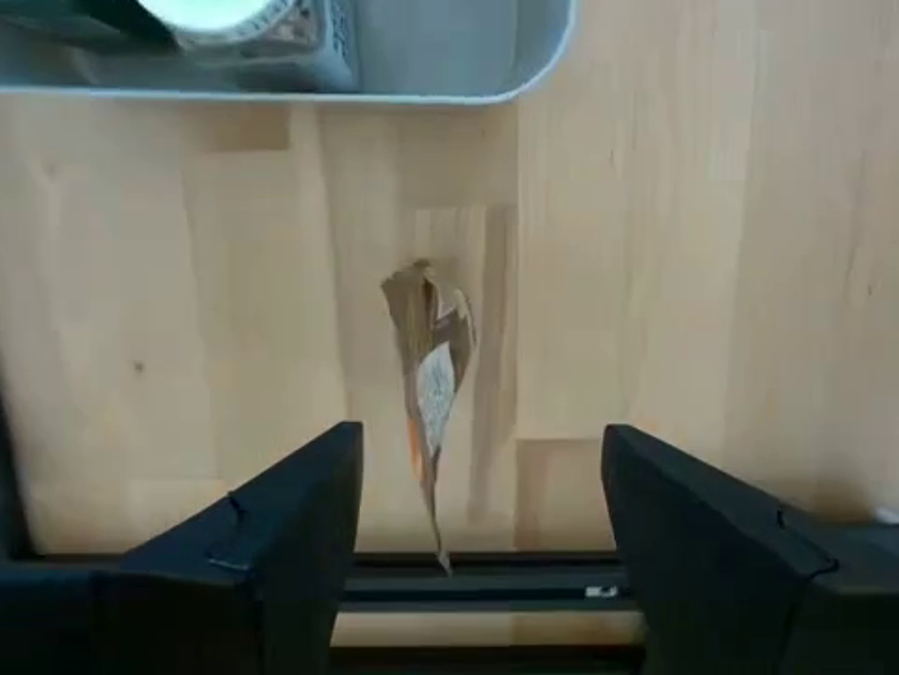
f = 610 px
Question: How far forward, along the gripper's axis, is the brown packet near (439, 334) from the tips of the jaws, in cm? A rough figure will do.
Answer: 10 centimetres

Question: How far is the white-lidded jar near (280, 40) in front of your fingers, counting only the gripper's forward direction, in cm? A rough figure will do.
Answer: 7 centimetres

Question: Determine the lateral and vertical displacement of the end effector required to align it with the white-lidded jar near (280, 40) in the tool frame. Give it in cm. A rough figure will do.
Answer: Left by 5 centimetres and up by 8 centimetres

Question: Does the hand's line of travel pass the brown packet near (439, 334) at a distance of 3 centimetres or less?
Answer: Yes

